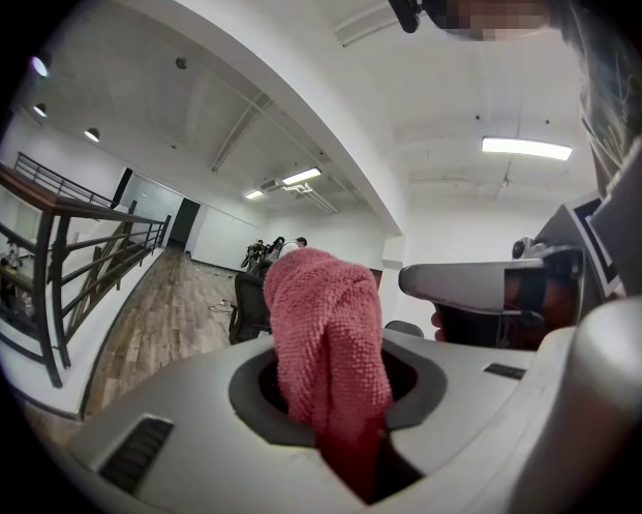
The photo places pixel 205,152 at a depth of 3.52 m.
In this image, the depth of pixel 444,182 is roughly 2.03 m.
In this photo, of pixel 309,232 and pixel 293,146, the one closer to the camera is pixel 293,146.
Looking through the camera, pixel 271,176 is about 4.18 m away.
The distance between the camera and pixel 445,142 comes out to 1.39 m.
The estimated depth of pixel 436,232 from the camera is 2.32 m.
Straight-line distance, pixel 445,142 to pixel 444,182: 0.83 m.
